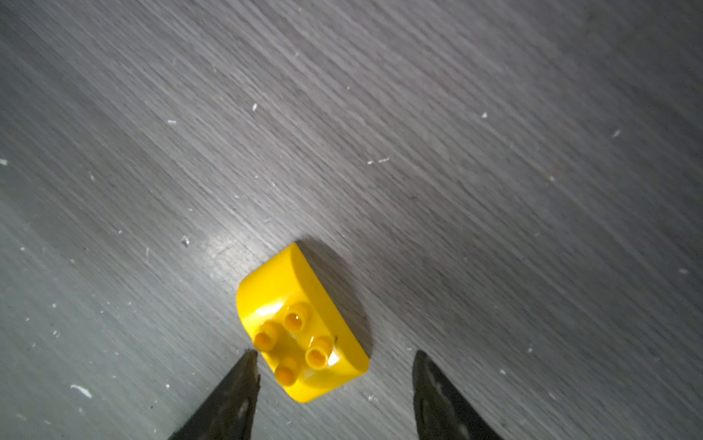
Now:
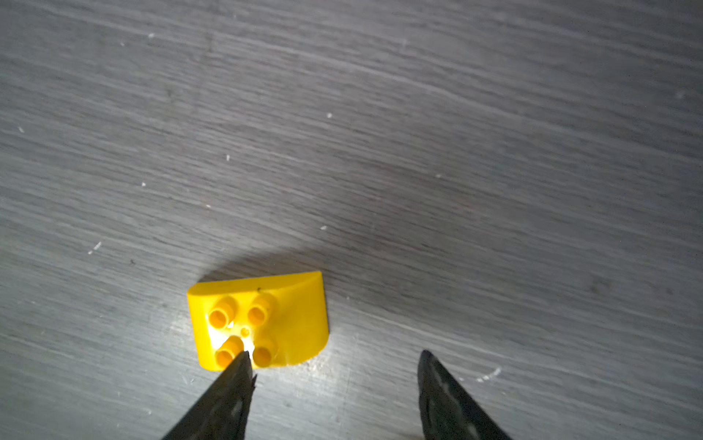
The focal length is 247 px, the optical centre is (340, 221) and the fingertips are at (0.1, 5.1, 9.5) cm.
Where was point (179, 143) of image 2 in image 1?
[563, 87]
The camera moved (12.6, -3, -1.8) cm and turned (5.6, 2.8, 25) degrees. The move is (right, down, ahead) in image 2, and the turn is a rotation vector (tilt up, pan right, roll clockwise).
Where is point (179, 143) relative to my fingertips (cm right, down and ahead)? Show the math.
In image 1: (563, 87)
Lens distortion: small
Without the rotation = (563, 87) rotated by (-5.6, -2.8, -25) degrees = (466, 50)
Parallax in x = 466 - 179 = 287 px
Pixels from centre = 466 - 340 = 126 px
Depth = (focal length * move right - pixels from centre * move ahead) / parallax = (247 * 12.6 - 126 * (-1.8)) / 287 = (3112.2 - (-226.8)) / 287 = 3339 / 287 = 11.6 cm
Right of the camera ~ -7.6 cm
Down from the camera ~ -3.4 cm
Offset = (right, down, depth) - fingertips = (-7.6, -3.4, 11.6) - (0.1, 5.1, 9.5) = (-7.7, -8.5, 2.1) cm
Between the fingers? no
